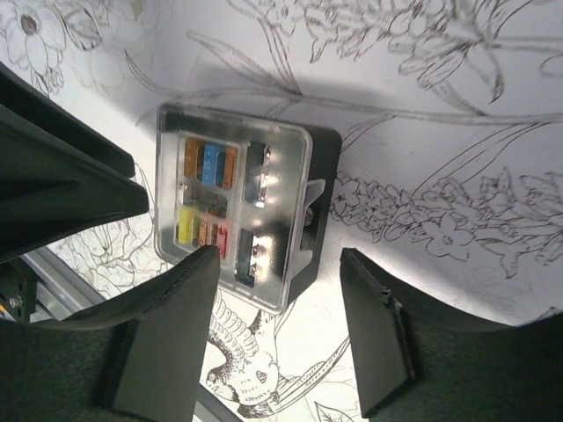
How far ahead of your fingertips is the yellow fuse at (186, 213), counting only the way the gripper faces? Answer in a sentence. Answer: The forward offset of the yellow fuse at (186, 213) from the gripper's fingertips along the tool axis is 30 mm.
need to line the fingers up with the yellow fuse at (186, 213), which way, left or right? Answer in a sentence. Answer: Relative to my fingers, the yellow fuse at (186, 213) is on my left.
